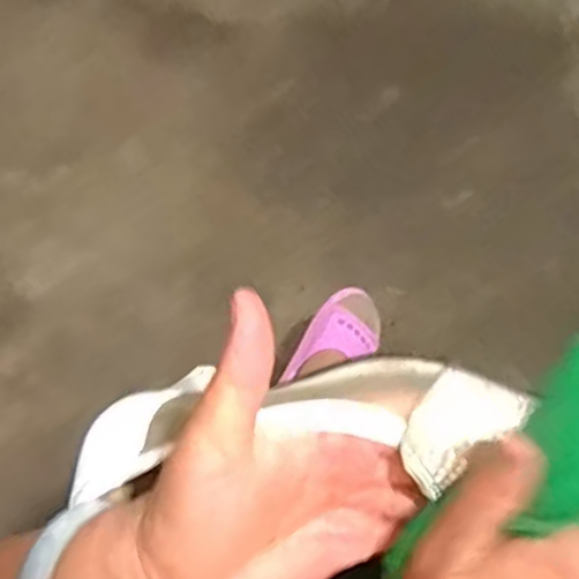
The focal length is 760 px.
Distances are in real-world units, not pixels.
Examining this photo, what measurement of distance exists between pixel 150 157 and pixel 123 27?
33.4 centimetres

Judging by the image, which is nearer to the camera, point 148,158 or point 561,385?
point 561,385

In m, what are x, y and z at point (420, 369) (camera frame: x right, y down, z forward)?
(0.053, 0.033, 0.305)

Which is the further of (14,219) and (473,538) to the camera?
(14,219)

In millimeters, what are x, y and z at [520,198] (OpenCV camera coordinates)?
(429, -168, 1371)

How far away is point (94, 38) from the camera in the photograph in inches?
62.38

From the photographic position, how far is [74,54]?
157.5 cm

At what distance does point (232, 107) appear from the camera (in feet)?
4.838

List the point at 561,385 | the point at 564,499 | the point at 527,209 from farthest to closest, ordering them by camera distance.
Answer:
the point at 527,209, the point at 561,385, the point at 564,499

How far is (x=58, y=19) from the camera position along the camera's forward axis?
1623mm

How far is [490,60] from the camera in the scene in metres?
1.591

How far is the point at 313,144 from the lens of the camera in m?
1.422

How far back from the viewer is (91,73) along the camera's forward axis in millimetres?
1549

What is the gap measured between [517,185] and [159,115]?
69.8 cm

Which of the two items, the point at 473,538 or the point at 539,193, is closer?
the point at 473,538

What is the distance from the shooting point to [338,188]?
1.367 meters

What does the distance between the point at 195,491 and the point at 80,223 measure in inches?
48.08

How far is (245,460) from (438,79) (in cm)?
140.6

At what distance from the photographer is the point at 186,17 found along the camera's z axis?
1641mm

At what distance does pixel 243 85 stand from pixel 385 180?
362mm

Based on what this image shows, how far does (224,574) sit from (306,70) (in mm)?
1362

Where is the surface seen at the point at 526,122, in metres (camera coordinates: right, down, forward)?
(0.481, -0.338, 1.495)

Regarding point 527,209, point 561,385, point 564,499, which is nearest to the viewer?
point 564,499
